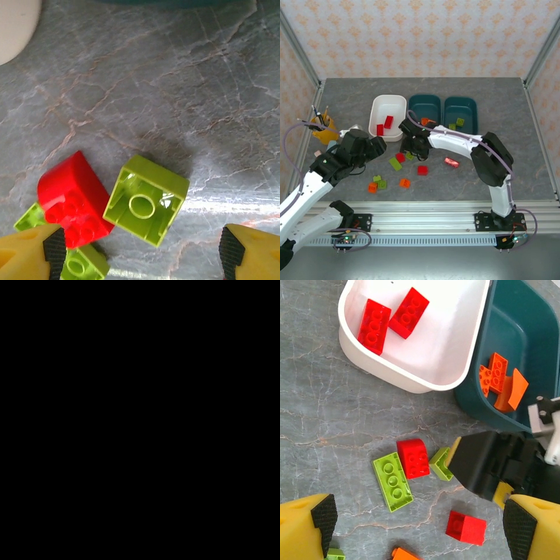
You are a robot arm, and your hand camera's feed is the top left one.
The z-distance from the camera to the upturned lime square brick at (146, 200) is 11.7 cm.
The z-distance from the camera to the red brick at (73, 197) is 12.8 cm.
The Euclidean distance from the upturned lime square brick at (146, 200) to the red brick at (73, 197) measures 4.0 cm.
